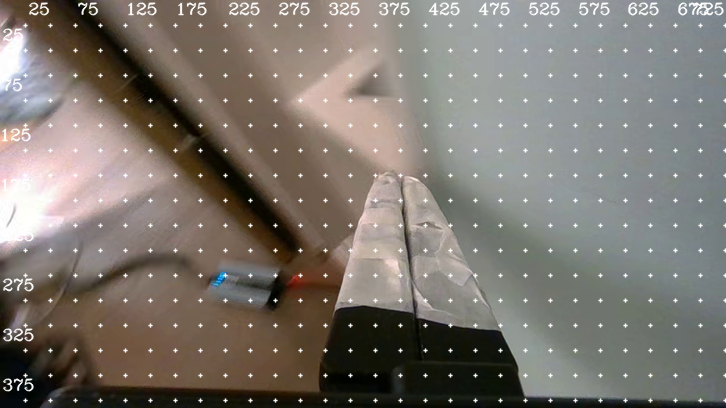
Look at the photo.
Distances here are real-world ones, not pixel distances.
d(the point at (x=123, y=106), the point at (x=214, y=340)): 70.0 cm.
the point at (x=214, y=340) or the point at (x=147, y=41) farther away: The point at (x=214, y=340).
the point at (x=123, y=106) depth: 61.0 cm.
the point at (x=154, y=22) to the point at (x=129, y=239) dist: 116.4 cm.
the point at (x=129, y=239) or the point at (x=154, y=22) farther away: The point at (x=129, y=239).
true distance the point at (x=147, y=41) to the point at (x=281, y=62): 18.7 cm.
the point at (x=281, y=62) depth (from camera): 58.3 cm.
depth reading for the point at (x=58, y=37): 52.2 cm.
